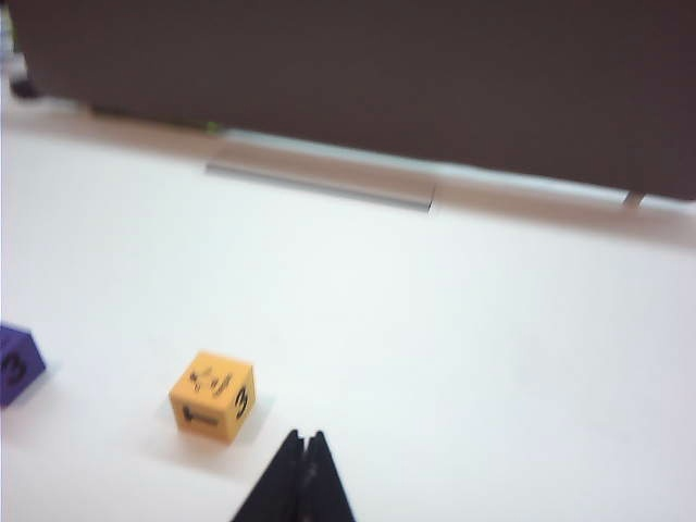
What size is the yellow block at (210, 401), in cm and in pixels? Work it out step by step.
Actual size ≈ 6.3 cm
Opposite edges: (201, 433), (224, 357)
Apparent size = √((224 - 201)² + (433 - 357)²) = 79 px
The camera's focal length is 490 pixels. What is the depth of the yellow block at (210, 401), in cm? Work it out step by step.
Distance from the camera = focal length × actual size / apparent size = 490 × 6.3 / 79 = 39.1 cm
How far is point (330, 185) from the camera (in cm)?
78.0
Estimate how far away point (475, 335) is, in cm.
53.1
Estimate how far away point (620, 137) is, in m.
0.731
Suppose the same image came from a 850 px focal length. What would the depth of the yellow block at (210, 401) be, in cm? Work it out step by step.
Distance from the camera = focal length × actual size / apparent size = 850 × 6.3 / 79 = 67.8 cm
